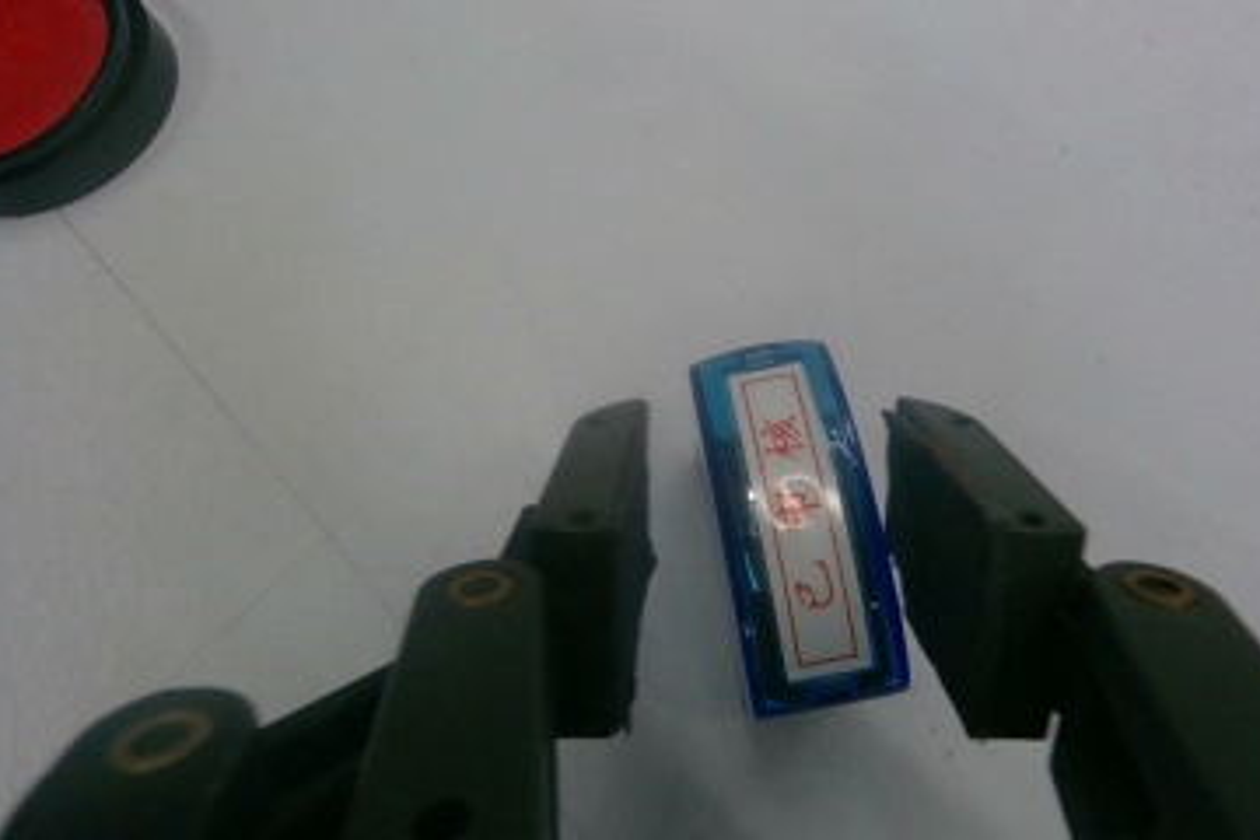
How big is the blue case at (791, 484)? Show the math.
Actual span: about 4.6 cm
Edges: (766, 348), (833, 702)
Span in the image = sqrt((833 - 766)^2 + (702 - 348)^2) = 360 px
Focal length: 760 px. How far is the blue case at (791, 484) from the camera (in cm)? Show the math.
Distance = focal length * actual span / span in the image = 760 * 4.6 / 360 = 9.7 cm
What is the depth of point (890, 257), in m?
0.17
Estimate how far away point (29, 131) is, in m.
0.17
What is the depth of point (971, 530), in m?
0.08
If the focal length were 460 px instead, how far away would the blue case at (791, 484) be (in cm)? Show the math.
Distance = focal length * actual span / span in the image = 460 * 4.6 / 360 = 5.9 cm
